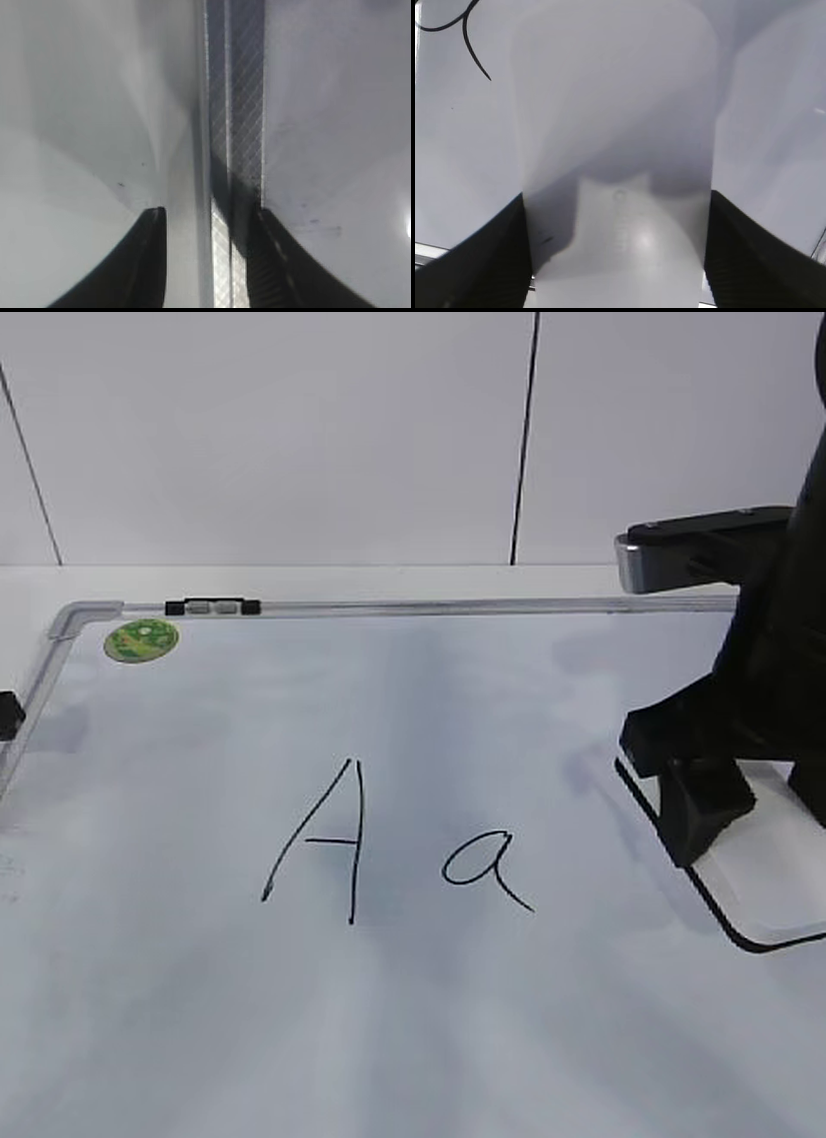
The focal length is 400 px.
(1) Teleop question: on the wrist feed, do I drive up or down to aim at the grey frame strip seen at (x=234, y=112)?
Solution: Seen from the hand camera, aiming at the grey frame strip seen at (x=234, y=112) calls for a shift up.
